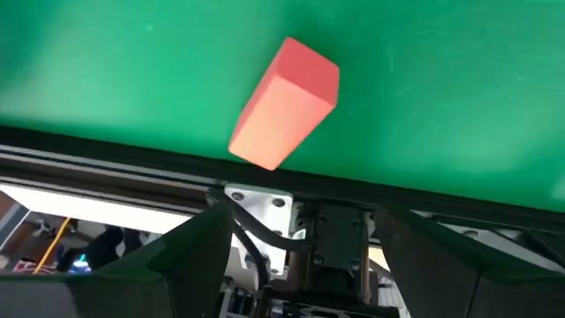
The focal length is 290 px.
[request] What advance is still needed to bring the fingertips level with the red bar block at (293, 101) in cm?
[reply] 3.6
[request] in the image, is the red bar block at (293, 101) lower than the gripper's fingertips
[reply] no
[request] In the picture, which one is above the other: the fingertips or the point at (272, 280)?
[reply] the fingertips
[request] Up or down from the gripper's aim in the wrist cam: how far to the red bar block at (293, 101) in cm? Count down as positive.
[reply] -3.7
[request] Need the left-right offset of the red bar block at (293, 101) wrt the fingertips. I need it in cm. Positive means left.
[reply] 0.6
